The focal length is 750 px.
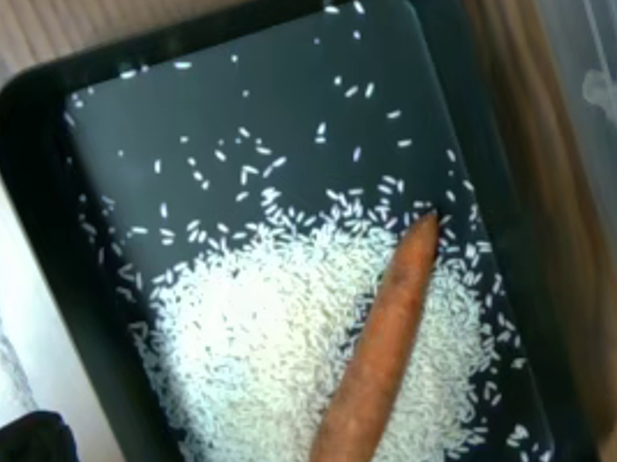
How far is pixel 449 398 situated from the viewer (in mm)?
364

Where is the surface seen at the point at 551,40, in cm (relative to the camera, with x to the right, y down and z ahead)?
(11.4, -8.9, 33.5)

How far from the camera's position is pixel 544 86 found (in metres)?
0.342

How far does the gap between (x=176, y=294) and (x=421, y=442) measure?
0.136 meters

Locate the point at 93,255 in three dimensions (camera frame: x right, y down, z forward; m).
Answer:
(-0.091, 0.010, 0.343)

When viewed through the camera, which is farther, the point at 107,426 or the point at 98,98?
the point at 107,426

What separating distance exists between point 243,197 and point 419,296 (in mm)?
90

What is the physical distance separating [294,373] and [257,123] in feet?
0.379

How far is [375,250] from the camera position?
0.348 metres

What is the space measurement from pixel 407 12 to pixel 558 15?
67 mm

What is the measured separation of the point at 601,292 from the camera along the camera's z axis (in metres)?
0.362

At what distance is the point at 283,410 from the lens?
35.9 cm

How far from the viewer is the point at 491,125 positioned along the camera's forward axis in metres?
0.328

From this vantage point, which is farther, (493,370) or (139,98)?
(493,370)

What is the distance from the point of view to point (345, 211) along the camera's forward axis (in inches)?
13.57

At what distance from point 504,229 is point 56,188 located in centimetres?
19.8

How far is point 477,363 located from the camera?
14.25 inches

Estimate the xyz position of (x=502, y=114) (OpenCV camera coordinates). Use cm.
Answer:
(9.2, -5.5, 34.3)

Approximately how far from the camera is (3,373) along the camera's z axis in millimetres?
354

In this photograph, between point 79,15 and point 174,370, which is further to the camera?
point 174,370
